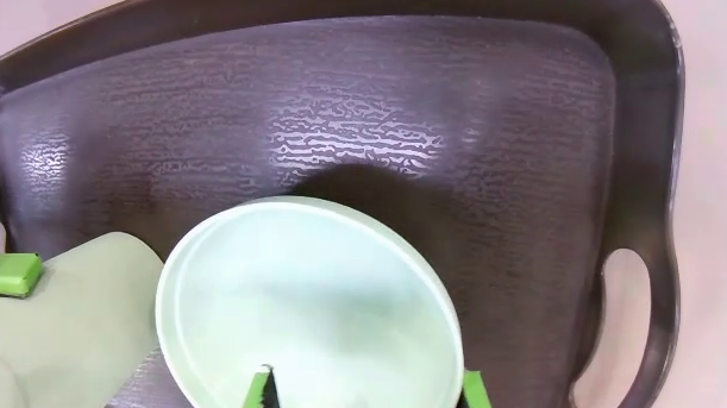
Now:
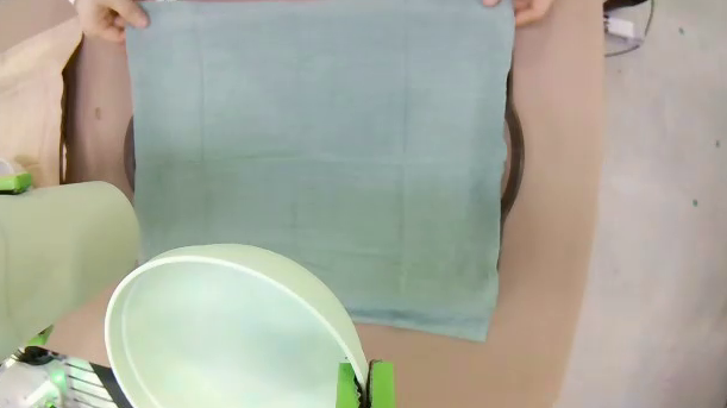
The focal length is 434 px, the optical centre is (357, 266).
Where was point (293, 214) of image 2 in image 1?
hidden
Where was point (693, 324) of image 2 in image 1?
out of view
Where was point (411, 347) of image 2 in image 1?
out of view
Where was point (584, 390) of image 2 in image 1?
hidden
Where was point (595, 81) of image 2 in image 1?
out of view
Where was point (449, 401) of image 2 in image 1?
out of view
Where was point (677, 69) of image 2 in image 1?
out of view
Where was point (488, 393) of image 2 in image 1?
out of view
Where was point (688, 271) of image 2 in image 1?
out of view
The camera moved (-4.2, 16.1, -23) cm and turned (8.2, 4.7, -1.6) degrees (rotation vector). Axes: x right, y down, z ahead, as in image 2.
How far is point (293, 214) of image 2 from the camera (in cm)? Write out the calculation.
Same point in image 1: hidden, so can't triangulate
Depth ≈ 45.0 cm
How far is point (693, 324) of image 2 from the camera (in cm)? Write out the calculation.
Same point in image 1: out of view, so can't triangulate
Depth ≈ 124.7 cm
